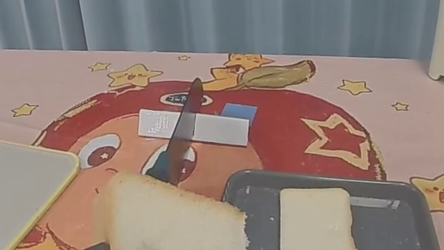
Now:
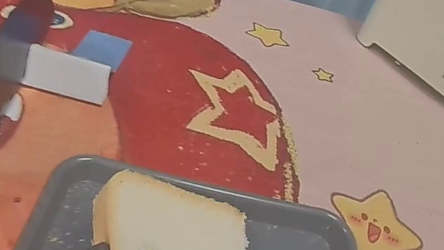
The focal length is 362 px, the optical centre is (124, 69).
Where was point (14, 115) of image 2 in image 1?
[192, 158]
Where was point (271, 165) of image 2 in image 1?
[365, 166]
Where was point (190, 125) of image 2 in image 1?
[307, 150]
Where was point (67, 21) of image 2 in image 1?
[208, 99]
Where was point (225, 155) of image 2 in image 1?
[333, 165]
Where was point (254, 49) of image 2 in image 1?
[345, 98]
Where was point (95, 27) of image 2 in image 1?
[229, 101]
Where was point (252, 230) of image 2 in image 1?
[355, 200]
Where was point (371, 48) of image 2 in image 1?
[440, 80]
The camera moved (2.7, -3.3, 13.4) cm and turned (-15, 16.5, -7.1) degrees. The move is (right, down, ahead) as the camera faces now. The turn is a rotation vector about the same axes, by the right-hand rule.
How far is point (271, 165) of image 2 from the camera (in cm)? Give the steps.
Same point in image 1: (365, 166)
Lens distortion: too large to triangulate
Depth ≈ 20.5 cm
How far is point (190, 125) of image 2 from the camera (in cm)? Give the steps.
Same point in image 1: (307, 150)
Lens distortion: too large to triangulate
Depth ≈ 22.5 cm
